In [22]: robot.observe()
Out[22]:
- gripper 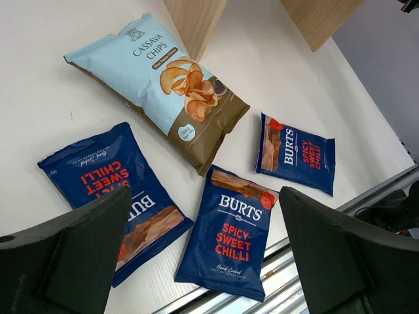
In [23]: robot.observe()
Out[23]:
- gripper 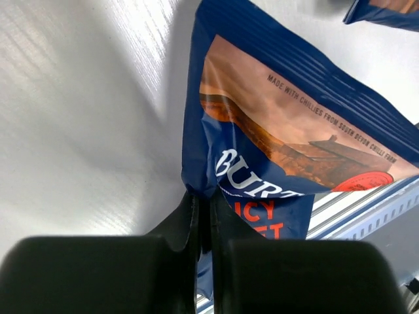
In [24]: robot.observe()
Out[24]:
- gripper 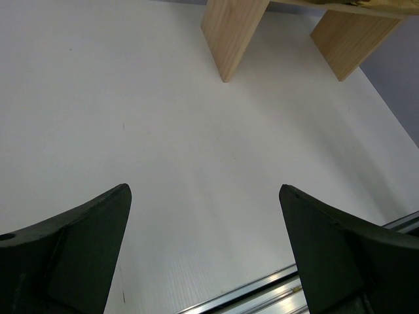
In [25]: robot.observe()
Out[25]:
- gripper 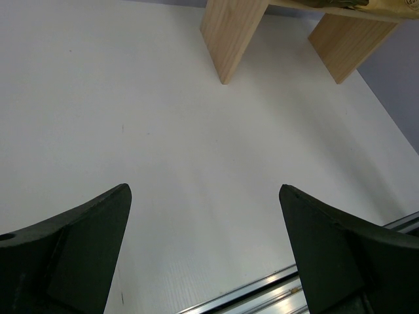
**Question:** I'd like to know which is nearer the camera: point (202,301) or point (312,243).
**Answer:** point (312,243)

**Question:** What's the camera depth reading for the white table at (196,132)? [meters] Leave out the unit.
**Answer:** 0.512

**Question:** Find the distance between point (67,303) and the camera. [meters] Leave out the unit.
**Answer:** 0.083

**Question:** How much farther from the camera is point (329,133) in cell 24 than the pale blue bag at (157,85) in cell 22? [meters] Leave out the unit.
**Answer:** 0.243

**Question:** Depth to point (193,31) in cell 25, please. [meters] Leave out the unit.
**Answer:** 0.666

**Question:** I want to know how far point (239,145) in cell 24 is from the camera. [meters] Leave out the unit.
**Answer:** 0.523

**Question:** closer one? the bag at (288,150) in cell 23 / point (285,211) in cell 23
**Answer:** bag at (288,150) in cell 23

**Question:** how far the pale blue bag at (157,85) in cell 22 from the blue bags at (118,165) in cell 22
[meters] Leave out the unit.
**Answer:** 0.132

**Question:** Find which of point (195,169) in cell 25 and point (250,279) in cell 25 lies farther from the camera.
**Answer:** point (195,169) in cell 25

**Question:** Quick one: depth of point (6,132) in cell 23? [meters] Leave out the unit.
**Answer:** 0.107

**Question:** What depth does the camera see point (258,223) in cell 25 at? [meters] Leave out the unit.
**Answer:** 0.457

